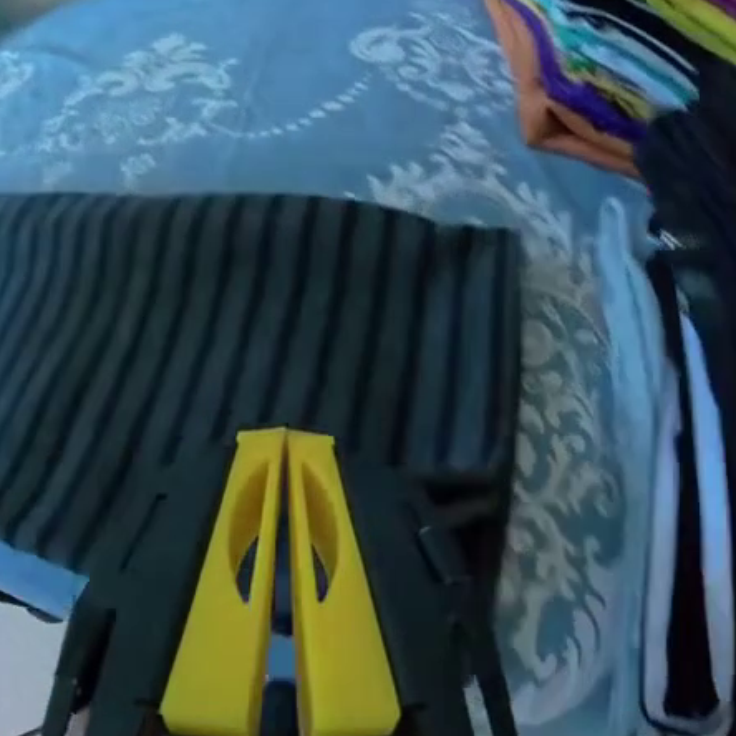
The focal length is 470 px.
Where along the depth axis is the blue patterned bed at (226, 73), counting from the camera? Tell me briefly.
It's 56.7 centimeters away.
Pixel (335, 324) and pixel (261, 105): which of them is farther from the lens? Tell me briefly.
I think pixel (261, 105).
